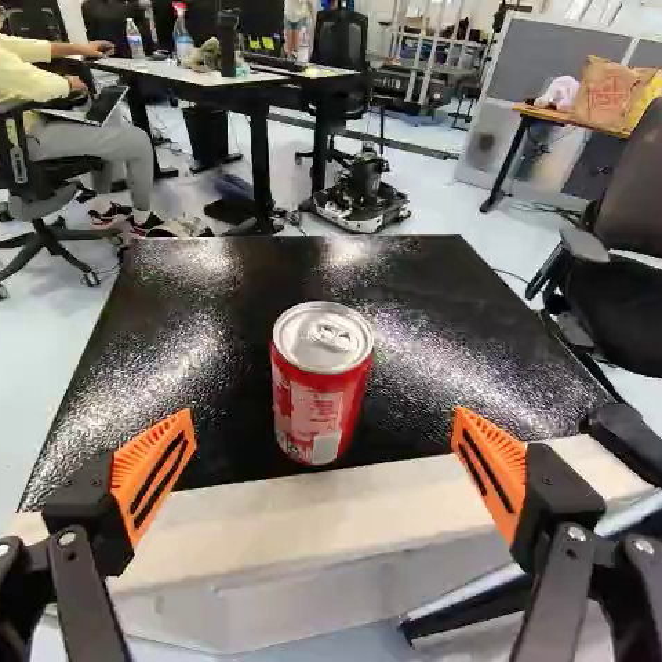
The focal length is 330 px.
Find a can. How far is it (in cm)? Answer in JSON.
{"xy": [324, 341], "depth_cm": 18.1}
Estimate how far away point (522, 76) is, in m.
2.37
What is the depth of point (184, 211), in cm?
232.1
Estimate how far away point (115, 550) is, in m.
0.12
